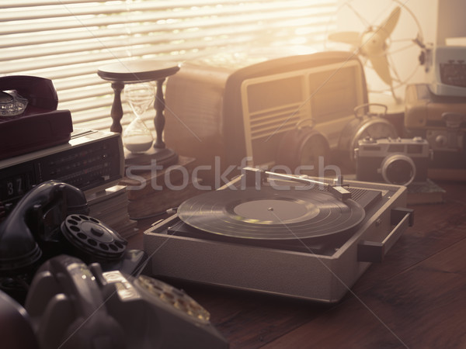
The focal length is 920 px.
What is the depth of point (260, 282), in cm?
128.6
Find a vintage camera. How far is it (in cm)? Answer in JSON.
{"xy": [393, 160], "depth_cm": 161.5}
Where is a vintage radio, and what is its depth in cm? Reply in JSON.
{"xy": [258, 105], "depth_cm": 176.3}
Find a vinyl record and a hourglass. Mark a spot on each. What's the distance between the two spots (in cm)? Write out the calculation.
Vinyl record: pixel (271, 213), depth: about 135.8 cm
Hourglass: pixel (137, 95), depth: about 166.4 cm
Gap in the image plane: about 30.6 cm
Depth gap = 166.4 - 135.8 = 30.6 cm
Distance = sqrt(gap in the image plane^2 + depth gap^2) = sqrt(30.6^2 + 30.6^2) = 43.3 cm
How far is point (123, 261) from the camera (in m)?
1.300
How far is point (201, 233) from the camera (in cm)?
132.4
